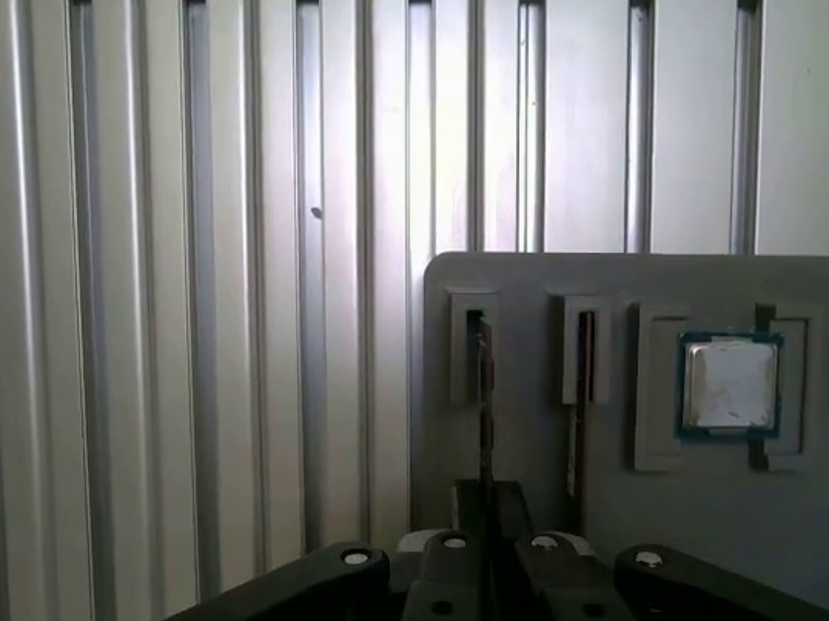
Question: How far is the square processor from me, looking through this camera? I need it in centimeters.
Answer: 20.5cm

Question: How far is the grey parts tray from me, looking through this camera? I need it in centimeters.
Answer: 22.0cm

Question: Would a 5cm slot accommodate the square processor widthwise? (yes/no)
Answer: yes

